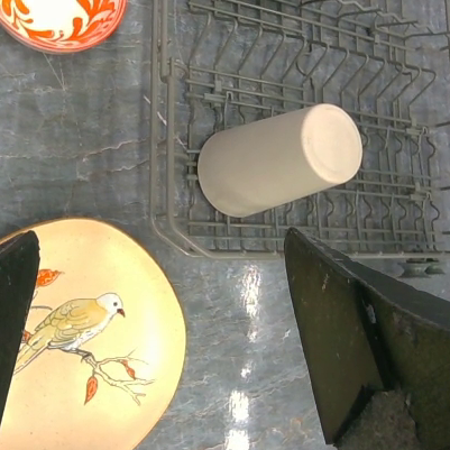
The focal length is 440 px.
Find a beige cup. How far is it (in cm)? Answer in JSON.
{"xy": [265, 164], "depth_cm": 34.3}
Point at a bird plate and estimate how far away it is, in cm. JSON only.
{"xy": [100, 355], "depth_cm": 36.6}
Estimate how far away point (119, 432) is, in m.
0.355
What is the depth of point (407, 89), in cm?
57.9
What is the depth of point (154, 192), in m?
0.407
